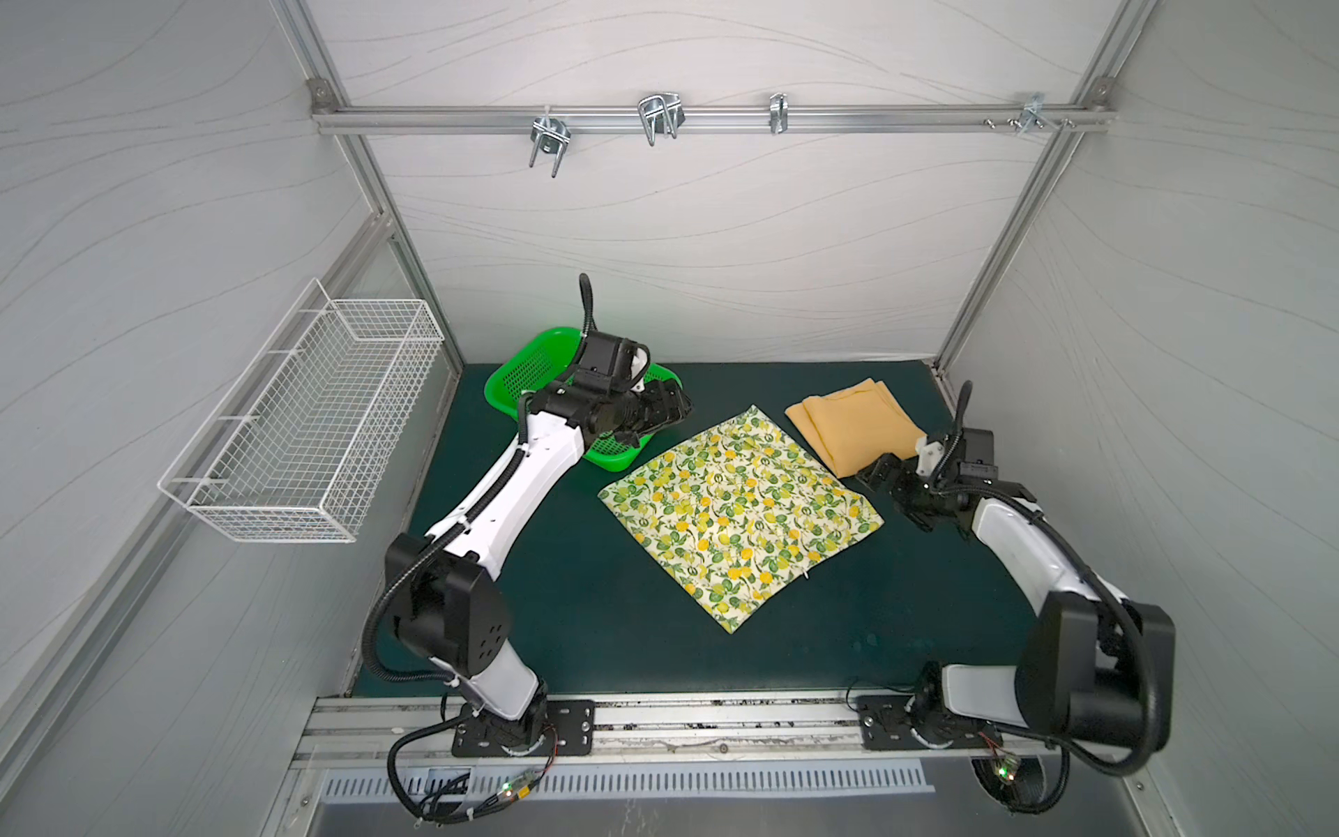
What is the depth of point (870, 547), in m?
0.94
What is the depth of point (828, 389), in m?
1.18
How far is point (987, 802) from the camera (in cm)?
70.2
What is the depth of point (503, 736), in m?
0.69
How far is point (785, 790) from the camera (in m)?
0.71
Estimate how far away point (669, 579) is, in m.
0.90
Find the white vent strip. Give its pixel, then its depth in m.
(468, 788), 0.709 m
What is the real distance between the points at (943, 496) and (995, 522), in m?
0.08
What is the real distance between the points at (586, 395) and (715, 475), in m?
0.50
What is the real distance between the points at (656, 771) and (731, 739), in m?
0.12
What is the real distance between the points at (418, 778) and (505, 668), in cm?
31.8
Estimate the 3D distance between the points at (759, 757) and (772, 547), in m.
0.32
